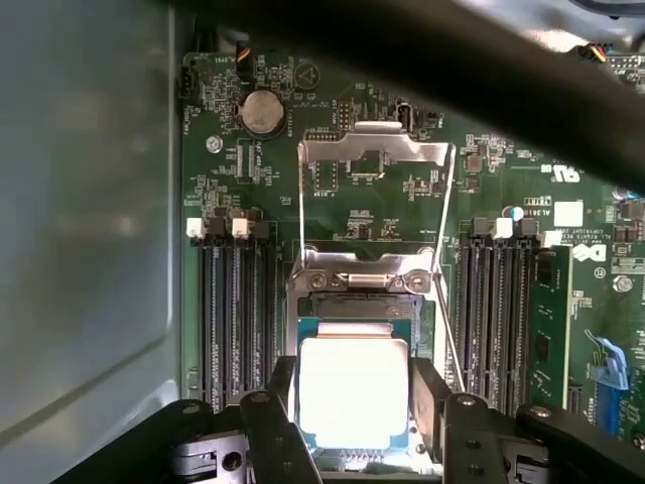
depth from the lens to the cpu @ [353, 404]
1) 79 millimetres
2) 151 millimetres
2) 151 millimetres
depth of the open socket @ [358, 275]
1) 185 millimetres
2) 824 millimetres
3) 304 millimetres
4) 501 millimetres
1) 185 millimetres
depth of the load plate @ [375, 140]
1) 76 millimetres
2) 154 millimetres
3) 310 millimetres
2) 154 millimetres
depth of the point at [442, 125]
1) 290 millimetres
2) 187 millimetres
2) 187 millimetres
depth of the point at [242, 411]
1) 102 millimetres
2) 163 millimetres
1) 102 millimetres
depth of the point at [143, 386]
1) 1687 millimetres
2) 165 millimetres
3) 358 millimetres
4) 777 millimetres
2) 165 millimetres
